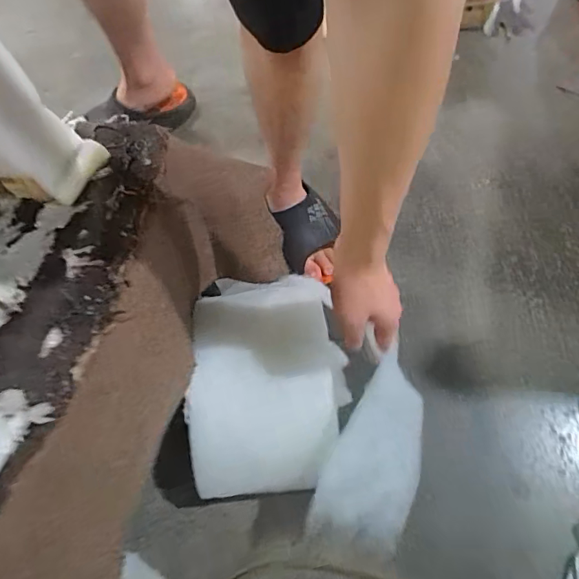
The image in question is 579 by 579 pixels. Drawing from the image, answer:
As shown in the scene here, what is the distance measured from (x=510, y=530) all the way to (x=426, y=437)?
147mm

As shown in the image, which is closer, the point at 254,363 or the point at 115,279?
the point at 115,279

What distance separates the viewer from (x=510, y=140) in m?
0.962

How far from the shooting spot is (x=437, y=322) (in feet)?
2.291

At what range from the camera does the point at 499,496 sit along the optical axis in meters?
0.591

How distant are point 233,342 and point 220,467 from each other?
147 millimetres

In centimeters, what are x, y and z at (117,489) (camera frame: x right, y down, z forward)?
(-14.2, 16.5, 36.8)

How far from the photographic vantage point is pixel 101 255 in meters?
0.378

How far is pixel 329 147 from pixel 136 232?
52.5 cm

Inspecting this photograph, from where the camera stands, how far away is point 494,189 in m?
0.804

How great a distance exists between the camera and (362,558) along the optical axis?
55.0 cm

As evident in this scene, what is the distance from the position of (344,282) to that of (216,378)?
0.738 feet

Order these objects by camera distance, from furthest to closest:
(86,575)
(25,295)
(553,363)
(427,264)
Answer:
(427,264) → (553,363) → (25,295) → (86,575)

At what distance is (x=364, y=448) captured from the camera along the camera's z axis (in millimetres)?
512

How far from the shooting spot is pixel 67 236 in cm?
38.8

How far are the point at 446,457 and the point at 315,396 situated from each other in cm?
22.9

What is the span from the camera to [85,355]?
337 millimetres

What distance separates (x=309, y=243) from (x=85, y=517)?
496 millimetres

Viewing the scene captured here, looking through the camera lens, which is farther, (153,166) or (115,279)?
(153,166)

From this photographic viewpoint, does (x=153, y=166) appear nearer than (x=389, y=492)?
Yes

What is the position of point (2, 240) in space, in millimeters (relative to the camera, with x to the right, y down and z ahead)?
(-253, -44, 393)

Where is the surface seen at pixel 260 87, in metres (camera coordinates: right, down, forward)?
(-0.036, -0.249, 0.549)

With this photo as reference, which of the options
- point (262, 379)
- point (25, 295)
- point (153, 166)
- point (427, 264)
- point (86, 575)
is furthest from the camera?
point (427, 264)
